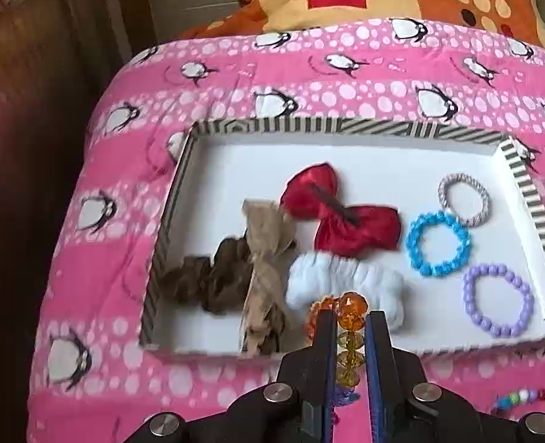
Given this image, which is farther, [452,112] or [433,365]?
[452,112]

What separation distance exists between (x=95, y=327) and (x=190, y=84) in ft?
0.997

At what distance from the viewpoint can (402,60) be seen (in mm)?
425

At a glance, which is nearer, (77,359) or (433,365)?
(433,365)

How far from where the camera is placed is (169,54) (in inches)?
18.50

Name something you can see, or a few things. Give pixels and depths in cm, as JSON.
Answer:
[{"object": "penguin blanket", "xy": [472, 109], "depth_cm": 39.0}, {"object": "striped tray", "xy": [353, 127], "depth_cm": 34.6}]

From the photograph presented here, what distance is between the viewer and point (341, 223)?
29.5cm

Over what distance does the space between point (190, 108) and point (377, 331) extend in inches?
14.39

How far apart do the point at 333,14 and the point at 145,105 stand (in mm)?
291

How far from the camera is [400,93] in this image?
39.9 centimetres

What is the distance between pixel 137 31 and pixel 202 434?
80.4 cm

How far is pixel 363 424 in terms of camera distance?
21.7 centimetres

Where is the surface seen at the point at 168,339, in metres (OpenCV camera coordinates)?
(-0.080, 0.086, 0.258)

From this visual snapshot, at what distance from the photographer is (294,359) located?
9.5cm

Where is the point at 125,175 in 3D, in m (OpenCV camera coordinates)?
(-0.151, -0.046, 0.353)

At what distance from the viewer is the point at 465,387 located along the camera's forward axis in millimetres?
220

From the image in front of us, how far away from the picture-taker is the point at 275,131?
359 mm

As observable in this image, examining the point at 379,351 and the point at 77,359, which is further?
the point at 77,359
